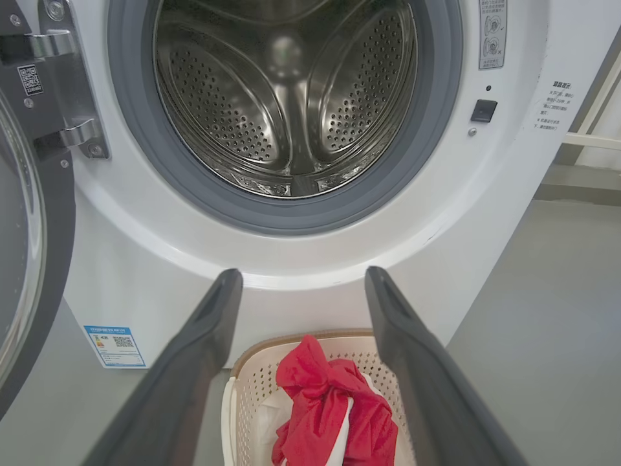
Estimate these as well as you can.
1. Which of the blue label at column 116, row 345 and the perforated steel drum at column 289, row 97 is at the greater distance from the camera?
The perforated steel drum
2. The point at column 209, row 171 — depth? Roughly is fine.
37 cm
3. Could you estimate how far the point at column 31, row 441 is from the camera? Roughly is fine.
43 cm
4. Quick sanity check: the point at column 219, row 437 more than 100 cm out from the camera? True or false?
False
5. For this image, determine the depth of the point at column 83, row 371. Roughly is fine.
52 cm
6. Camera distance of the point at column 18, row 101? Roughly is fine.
21 cm
